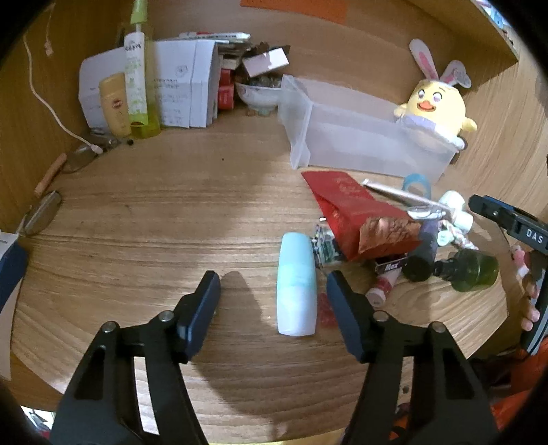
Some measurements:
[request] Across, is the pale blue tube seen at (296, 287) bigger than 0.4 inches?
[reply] yes
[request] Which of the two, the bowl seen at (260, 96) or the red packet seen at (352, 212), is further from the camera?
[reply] bowl
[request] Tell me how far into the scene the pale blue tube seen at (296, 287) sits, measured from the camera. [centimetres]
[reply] 11.6
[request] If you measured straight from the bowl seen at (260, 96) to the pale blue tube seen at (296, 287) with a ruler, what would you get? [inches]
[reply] 12.1
